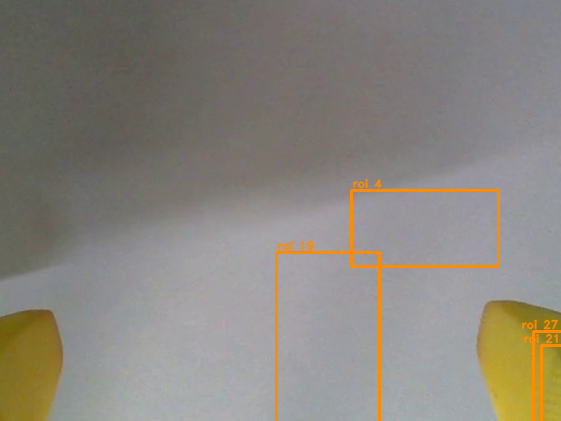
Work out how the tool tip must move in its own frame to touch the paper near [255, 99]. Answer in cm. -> Left by 0.3 centimeters; up by 3.4 centimeters; forward by 3.4 centimeters
